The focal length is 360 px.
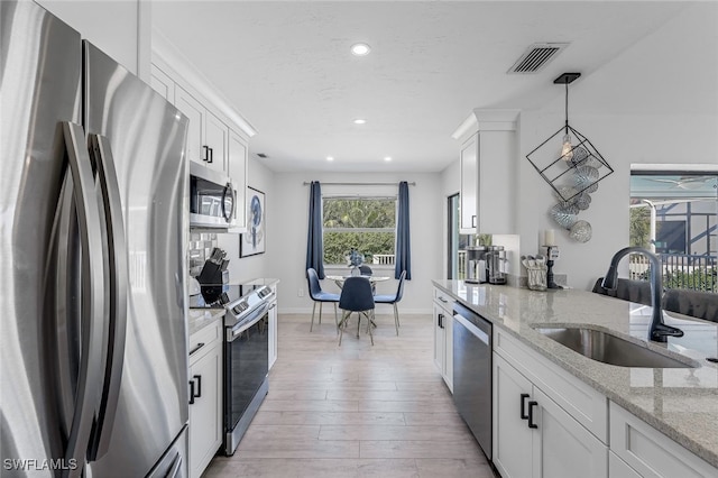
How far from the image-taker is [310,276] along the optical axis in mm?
5082

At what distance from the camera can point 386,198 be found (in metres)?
6.11

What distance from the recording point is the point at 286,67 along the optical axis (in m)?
2.23

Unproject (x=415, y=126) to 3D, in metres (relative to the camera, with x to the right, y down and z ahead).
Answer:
(0.54, -1.07, 3.43)

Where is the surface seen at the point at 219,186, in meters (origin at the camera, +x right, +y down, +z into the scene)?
(-0.93, -0.35, 2.41)

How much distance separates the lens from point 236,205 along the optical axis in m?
3.10

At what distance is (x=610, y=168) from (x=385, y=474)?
2.92 m

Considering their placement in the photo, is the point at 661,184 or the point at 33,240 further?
the point at 661,184

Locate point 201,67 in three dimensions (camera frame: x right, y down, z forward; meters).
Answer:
(-0.97, -1.05, 2.22)

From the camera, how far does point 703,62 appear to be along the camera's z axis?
2217 millimetres

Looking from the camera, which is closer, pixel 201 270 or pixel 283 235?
pixel 201 270

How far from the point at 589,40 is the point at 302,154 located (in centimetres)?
340

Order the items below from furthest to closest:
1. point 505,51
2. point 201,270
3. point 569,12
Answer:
point 201,270 → point 505,51 → point 569,12

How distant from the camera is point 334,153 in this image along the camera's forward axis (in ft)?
15.2

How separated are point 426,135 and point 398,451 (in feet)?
9.40

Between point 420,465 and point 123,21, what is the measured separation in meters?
2.50

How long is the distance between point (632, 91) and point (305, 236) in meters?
4.62

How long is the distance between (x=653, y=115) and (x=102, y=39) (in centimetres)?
384

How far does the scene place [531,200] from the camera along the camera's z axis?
9.97 ft

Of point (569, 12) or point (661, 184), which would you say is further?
point (661, 184)

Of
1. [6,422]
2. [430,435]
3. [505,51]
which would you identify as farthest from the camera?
[430,435]

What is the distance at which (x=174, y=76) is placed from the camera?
2113mm

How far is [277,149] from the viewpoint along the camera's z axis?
4445 millimetres
